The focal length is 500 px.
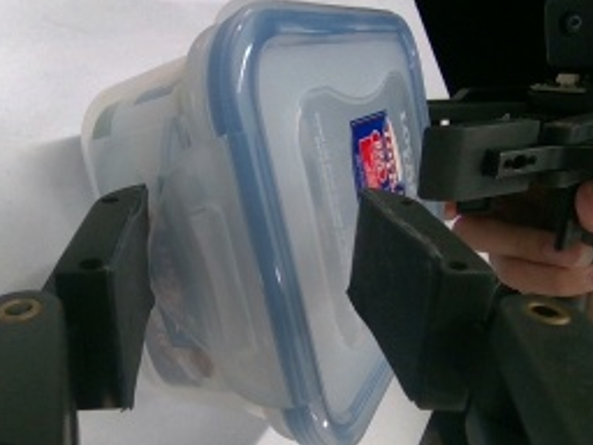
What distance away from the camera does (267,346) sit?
0.278ft

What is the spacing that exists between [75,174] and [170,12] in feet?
0.269

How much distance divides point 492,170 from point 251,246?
10.9 centimetres

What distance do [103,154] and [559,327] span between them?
0.278 feet

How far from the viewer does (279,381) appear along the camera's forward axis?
86mm

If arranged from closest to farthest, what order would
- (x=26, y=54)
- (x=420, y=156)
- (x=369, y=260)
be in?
(x=369, y=260), (x=26, y=54), (x=420, y=156)

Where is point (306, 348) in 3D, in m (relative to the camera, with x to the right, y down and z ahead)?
(0.002, 0.021, 0.086)

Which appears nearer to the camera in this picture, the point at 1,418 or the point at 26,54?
the point at 1,418

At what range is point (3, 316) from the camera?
60 mm

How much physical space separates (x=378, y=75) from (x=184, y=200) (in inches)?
2.84

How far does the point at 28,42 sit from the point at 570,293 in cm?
22.6

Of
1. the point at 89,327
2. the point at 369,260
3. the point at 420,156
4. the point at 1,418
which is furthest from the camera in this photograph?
the point at 420,156

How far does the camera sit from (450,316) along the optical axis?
75 mm

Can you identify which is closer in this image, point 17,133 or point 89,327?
point 89,327

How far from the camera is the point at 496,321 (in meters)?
0.071

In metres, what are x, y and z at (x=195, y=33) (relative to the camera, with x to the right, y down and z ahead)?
(-0.037, -0.070, 0.184)

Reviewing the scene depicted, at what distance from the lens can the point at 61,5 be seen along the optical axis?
0.434ft

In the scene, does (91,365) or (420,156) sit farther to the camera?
(420,156)

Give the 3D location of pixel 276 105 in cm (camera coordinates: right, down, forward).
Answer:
(-0.4, -1.9, 8.5)

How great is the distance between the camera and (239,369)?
3.58 inches

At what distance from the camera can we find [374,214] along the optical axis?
0.302 ft

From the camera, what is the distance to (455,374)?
79mm

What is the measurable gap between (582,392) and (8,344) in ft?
0.209
